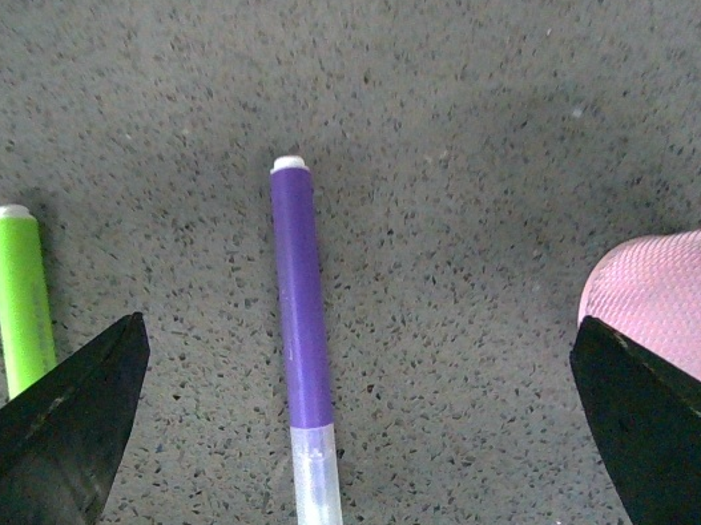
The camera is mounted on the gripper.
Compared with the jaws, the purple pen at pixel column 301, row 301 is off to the left.
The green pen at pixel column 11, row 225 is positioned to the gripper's left.
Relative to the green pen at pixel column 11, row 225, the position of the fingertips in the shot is lower.
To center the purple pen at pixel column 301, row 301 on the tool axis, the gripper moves 1.1 centimetres left and 4.6 centimetres down.
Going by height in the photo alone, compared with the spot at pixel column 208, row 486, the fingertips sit higher.
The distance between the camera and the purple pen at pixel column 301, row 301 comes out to 18.6 centimetres.
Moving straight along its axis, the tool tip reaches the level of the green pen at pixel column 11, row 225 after 7.5 centimetres.
